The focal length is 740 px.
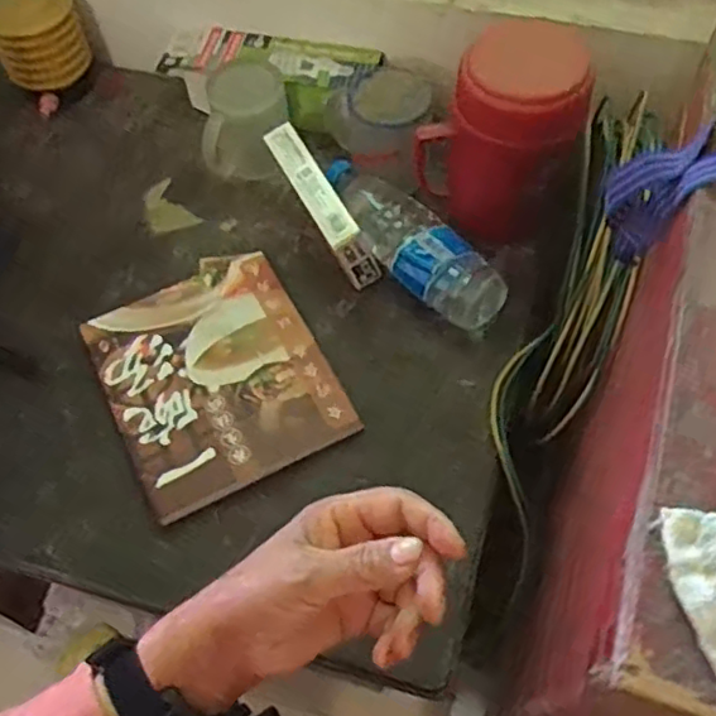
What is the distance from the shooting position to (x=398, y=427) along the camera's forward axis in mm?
640

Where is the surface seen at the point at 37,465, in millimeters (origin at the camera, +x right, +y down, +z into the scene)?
(-313, 105, 715)

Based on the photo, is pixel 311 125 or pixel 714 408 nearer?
pixel 714 408

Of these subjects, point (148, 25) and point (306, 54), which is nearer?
point (306, 54)

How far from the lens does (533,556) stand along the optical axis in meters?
0.673

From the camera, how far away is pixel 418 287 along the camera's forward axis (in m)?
0.676

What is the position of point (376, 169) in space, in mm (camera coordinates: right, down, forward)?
(19, -186, 739)

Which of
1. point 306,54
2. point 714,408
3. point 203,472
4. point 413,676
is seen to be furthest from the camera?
point 306,54

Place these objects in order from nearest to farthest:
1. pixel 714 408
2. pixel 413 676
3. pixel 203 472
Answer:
pixel 714 408, pixel 413 676, pixel 203 472

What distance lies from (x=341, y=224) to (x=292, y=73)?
217mm

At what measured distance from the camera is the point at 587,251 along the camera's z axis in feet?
2.111

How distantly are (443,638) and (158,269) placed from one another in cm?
45.3

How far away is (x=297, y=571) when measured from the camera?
34.9cm

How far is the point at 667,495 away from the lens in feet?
1.199

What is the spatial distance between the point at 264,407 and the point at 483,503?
7.90 inches

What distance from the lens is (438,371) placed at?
2.166 ft

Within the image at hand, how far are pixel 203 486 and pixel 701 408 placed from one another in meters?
0.383

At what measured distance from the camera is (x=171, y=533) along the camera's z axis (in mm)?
599

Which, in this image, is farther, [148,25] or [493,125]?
[148,25]

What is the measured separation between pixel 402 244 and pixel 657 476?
36.7cm

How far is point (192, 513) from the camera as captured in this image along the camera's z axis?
600mm

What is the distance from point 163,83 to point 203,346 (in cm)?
33.7

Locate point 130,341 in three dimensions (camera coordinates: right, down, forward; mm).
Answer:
(-208, -15, 674)
